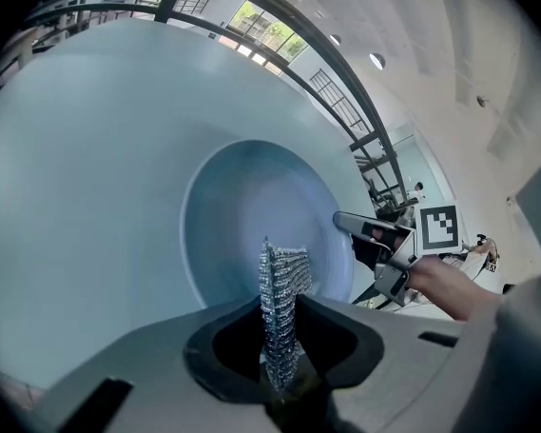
what is distance of the point at (321, 99) to the camera
I need it in cm. 68.4
what is distance of the point at (352, 135) to the camera
I need it in cm. 93.0
what is distance of the point at (179, 122) to the camera
I need it in cm. 14.7
what is distance of the point at (186, 155) to the camera
I need it in cm. 14.2
what is distance of the point at (262, 112) to the camera
I need it in cm. 27.5
what is distance of the point at (212, 249) to the camera
I need it in cm. 12.0
What depth does the camera see the point at (359, 186) at in cm? 59.4
